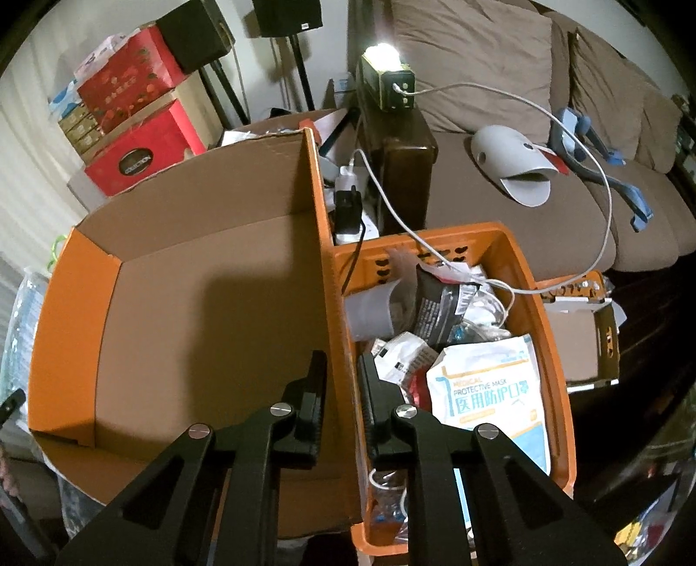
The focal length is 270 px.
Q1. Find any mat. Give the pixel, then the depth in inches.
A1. not found

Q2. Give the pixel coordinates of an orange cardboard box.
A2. (209, 314)

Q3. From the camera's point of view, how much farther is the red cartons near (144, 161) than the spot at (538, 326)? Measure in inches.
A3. 10.4

